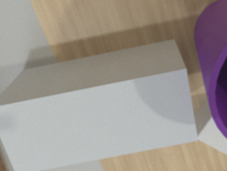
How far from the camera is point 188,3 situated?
239mm

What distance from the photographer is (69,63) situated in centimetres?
25.1

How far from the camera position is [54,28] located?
25.2cm

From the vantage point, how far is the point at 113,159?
0.943ft

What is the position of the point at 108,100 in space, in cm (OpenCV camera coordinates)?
(-0.3, 0.8, 19.6)

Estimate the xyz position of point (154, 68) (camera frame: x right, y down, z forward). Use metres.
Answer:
(0.023, -0.009, 0.199)

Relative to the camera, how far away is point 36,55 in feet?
0.852

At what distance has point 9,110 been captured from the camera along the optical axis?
0.202m

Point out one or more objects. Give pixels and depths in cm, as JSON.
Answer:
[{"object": "block", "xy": [96, 108], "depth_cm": 19.9}]

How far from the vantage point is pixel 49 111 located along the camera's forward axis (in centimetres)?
20.1

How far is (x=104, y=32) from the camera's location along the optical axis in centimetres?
25.0
